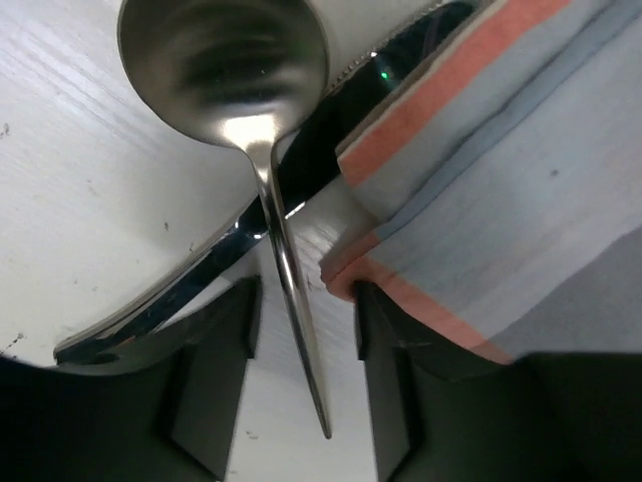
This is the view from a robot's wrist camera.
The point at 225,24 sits 8.6 centimeters from the camera.
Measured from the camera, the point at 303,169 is 12.0 centimeters away.
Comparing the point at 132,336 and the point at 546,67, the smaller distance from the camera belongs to the point at 546,67.
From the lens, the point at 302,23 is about 9.0 centimeters away.
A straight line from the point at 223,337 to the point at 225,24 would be 7.7 centimeters long.
